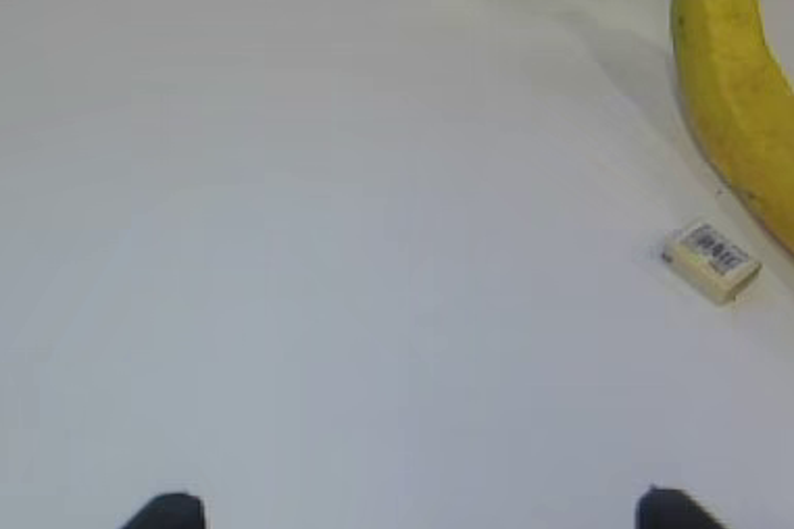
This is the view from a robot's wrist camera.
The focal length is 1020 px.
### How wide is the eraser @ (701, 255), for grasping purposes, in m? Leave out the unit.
0.023

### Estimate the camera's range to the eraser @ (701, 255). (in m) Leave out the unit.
0.406

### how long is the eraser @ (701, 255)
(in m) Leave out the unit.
0.034

